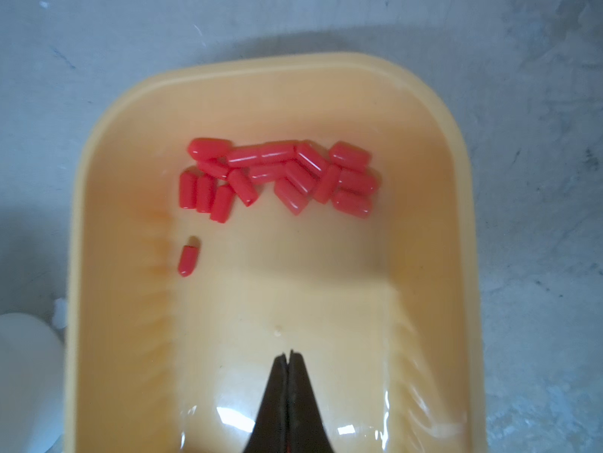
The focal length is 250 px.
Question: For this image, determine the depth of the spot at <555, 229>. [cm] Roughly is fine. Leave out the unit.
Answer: 16

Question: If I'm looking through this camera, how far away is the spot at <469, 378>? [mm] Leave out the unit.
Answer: 93

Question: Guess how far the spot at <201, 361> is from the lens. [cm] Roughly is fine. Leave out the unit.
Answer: 16

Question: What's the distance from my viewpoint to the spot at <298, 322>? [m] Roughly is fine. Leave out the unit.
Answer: 0.16

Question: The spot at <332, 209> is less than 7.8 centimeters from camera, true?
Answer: No.

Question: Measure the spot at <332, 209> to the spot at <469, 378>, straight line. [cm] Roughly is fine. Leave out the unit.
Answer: 10

